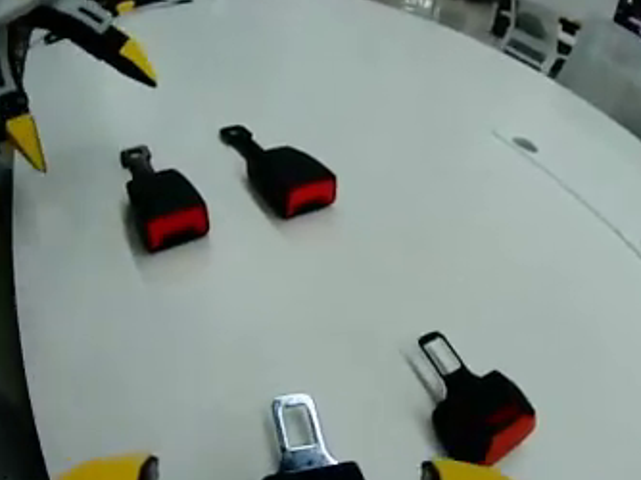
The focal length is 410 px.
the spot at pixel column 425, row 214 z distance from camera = 35.0 centimeters
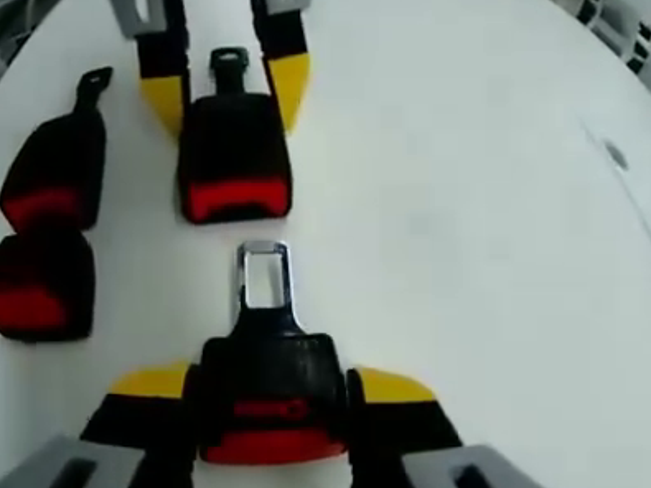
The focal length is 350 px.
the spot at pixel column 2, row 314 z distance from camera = 9.4 centimeters
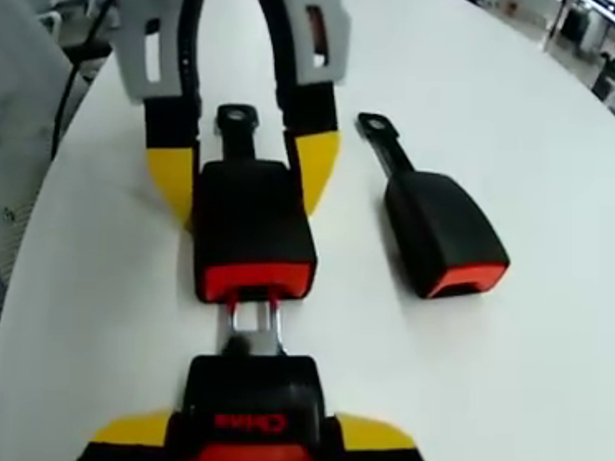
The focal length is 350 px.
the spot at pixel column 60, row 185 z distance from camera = 17.8 centimeters
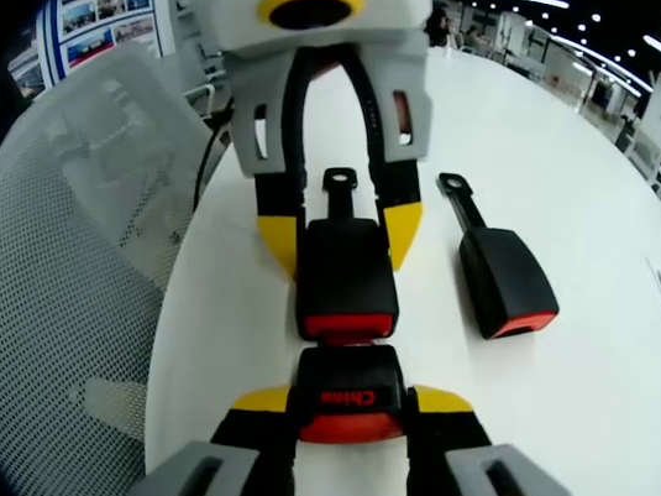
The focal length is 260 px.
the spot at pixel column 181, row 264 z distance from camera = 17.9 centimeters
